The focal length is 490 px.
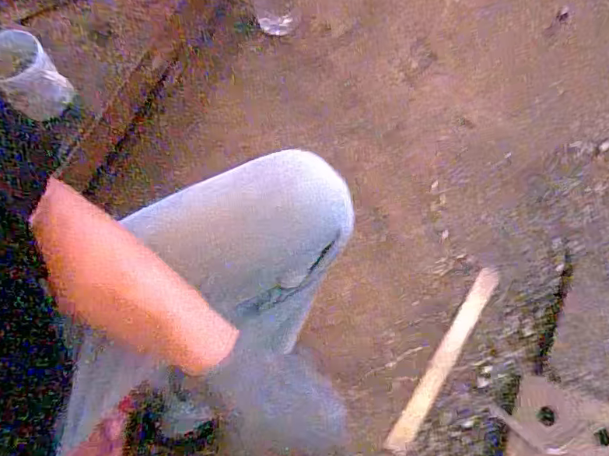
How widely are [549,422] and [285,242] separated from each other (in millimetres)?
453

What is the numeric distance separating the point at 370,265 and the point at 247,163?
15.52 inches

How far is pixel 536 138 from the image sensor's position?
87.9 cm

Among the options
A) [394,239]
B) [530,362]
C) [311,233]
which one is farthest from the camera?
[394,239]

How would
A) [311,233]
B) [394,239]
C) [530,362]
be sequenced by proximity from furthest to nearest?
[394,239] > [530,362] > [311,233]

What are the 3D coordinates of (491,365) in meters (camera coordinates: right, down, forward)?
(0.283, 0.207, 0.733)

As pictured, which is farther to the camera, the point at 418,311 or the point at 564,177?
the point at 564,177

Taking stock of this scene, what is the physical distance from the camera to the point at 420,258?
0.807 metres

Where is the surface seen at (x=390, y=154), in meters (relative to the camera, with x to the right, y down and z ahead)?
(0.156, -0.133, 0.885)

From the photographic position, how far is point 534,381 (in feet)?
2.230

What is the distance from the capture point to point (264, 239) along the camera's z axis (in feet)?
1.509

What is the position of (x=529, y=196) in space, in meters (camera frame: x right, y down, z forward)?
(0.391, -0.055, 0.844)

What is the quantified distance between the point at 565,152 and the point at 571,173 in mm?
43

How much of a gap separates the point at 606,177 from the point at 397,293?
1.455ft

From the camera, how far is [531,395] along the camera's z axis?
665 mm

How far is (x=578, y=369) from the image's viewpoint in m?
0.700

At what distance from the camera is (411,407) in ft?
2.359

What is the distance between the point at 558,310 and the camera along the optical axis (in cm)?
75.3

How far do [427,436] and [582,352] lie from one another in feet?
0.868

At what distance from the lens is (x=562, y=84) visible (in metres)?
0.914

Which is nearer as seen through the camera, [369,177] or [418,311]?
[418,311]

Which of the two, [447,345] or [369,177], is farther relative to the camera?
[369,177]

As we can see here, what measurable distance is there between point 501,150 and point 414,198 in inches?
7.44
